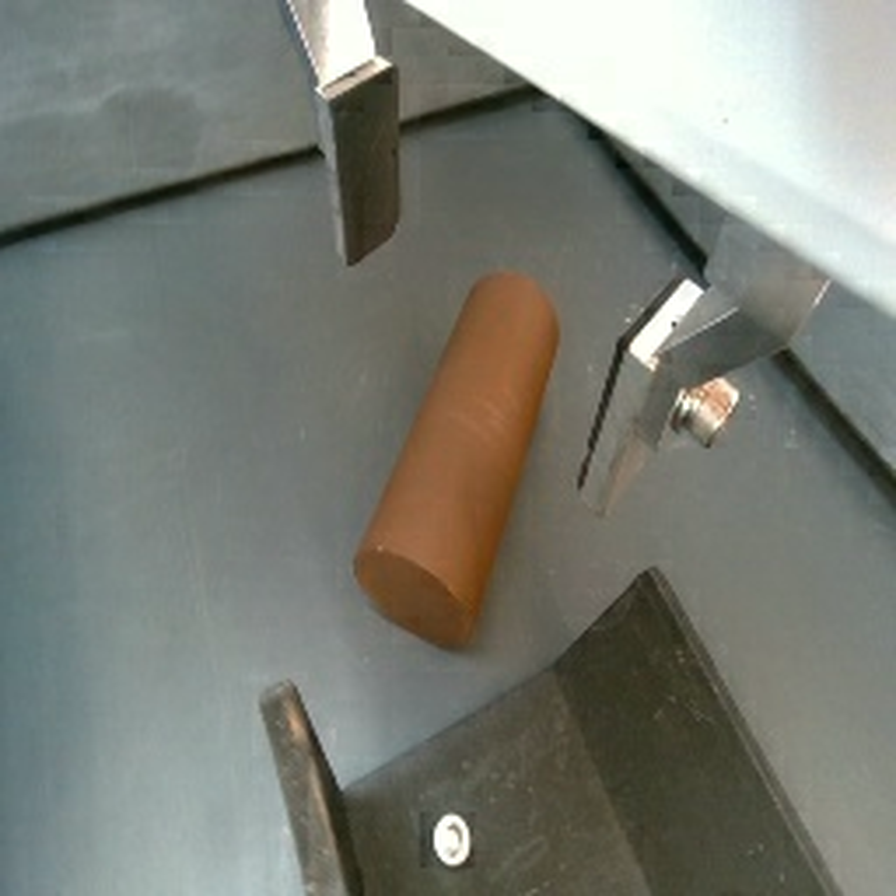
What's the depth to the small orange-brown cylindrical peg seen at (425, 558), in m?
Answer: Its depth is about 0.154 meters.
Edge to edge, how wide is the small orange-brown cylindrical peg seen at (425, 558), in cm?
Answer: I'd estimate 3.7 centimeters.
